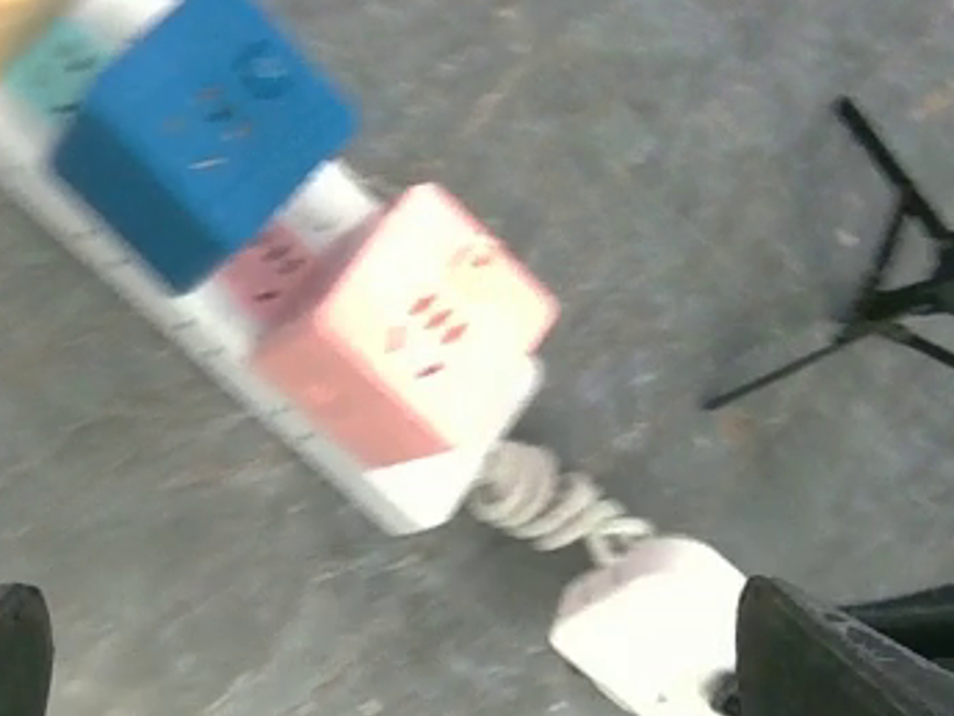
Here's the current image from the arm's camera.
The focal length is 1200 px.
(1) To bring the blue cube at (208,125) toward the plug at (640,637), should the gripper drag it rightward in the image?
Solution: yes
(2) Starting at the plug in the picture, which direction, left or right, leads horizontally to the blue cube at (208,125)?
Solution: left
